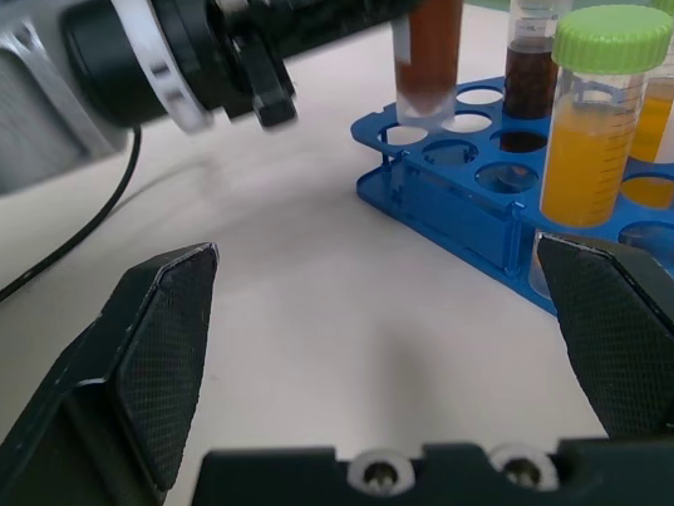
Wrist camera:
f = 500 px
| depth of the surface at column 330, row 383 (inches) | 7.8 |
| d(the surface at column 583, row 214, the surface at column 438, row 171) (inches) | 2.7 |
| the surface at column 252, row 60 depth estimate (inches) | 6.2 |
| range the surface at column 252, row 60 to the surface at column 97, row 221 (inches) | 7.8 |
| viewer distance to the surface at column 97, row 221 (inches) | 12.1 |
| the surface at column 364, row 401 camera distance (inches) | 7.4 |
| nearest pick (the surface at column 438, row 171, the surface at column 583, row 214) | surface at column 583, row 214 |
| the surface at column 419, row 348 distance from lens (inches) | 8.1 |
